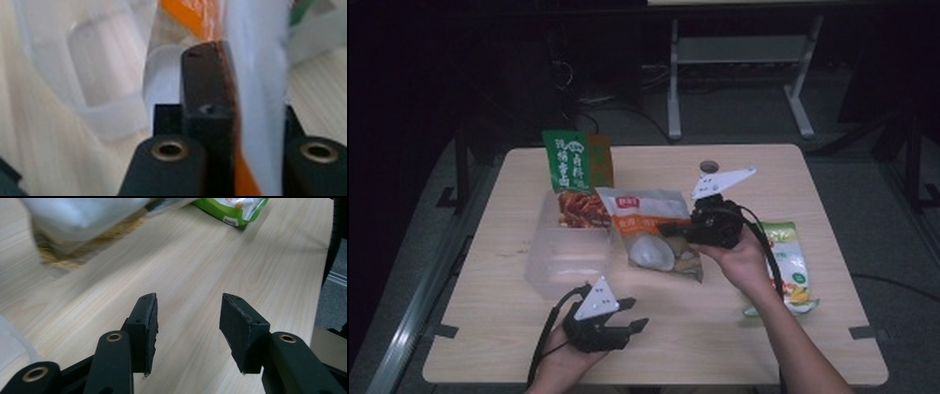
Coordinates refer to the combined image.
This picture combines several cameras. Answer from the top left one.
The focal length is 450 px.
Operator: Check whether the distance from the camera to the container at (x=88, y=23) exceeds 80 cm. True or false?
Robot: False
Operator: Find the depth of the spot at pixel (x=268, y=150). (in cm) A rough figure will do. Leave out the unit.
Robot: 7
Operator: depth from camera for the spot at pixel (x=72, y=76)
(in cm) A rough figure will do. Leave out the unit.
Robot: 35
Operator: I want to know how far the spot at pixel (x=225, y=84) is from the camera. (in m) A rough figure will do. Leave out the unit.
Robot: 0.09
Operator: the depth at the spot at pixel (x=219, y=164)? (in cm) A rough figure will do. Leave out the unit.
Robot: 8
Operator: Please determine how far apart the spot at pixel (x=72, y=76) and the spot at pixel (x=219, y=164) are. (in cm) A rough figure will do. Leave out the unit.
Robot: 28
